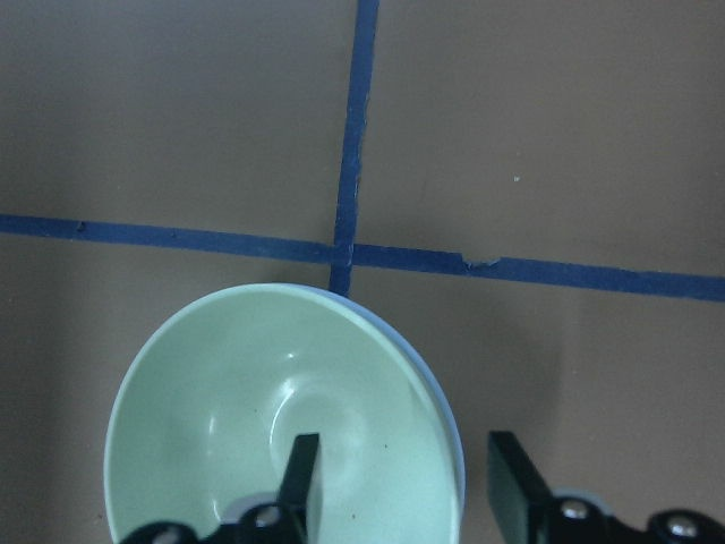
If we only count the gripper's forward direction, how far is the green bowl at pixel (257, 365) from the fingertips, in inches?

2.9

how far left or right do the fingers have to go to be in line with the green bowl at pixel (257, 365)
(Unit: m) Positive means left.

0.059

